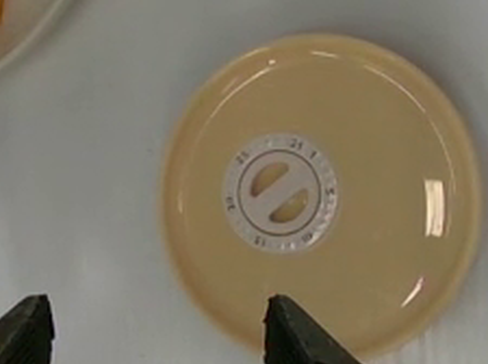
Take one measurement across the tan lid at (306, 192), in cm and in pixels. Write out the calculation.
Actual size ≈ 11.4 cm
Edge pixels: (162, 183), (480, 203)
Apparent size = √((480 − 162)² + (203 − 183)²) = 319 px
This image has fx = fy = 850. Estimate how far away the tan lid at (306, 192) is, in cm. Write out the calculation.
Distance from the camera = focal length × actual size ÷ apparent size = 850 × 11.4 ÷ 319 = 30.4 cm
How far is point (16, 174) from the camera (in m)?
0.37
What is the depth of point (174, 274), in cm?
31.5
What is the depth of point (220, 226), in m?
0.31
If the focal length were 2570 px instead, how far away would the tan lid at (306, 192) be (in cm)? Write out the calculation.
Distance from the camera = focal length × actual size ÷ apparent size = 2570 × 11.4 ÷ 319 = 91.8 cm
